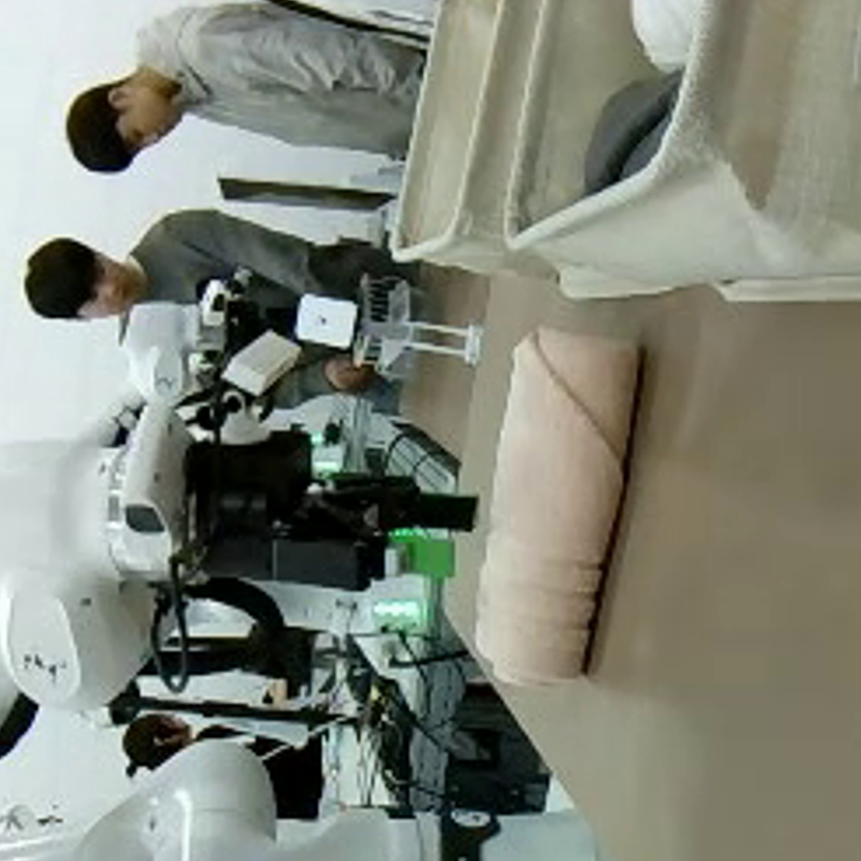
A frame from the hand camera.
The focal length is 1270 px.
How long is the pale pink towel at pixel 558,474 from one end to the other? 21.4 centimetres.
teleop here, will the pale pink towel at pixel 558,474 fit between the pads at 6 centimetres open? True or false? False.
